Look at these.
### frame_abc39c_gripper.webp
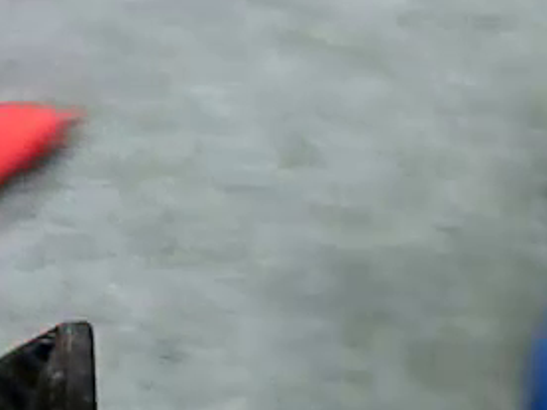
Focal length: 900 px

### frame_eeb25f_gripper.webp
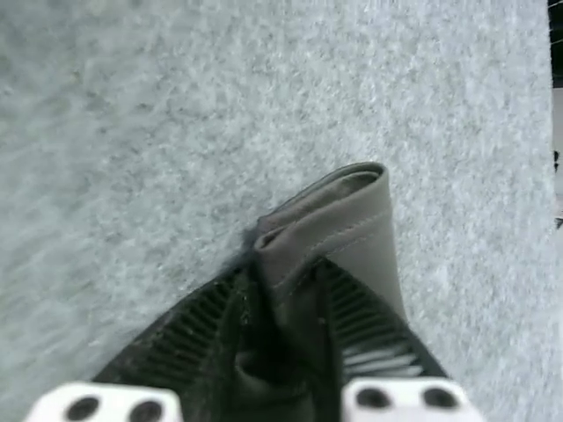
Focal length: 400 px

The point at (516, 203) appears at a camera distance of 20 centimetres.
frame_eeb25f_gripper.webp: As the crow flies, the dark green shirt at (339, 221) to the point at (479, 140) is 10 centimetres.
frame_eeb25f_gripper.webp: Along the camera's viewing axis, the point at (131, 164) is 10 centimetres out.
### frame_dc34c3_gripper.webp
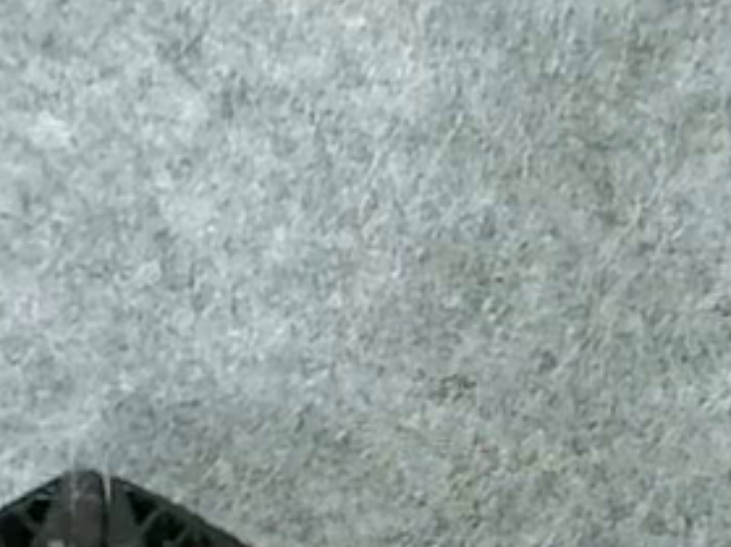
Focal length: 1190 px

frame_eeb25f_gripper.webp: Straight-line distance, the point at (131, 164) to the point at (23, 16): 4 centimetres.
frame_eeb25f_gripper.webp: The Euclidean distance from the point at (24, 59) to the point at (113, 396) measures 7 centimetres.
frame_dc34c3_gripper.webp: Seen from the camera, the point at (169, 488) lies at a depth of 14 centimetres.
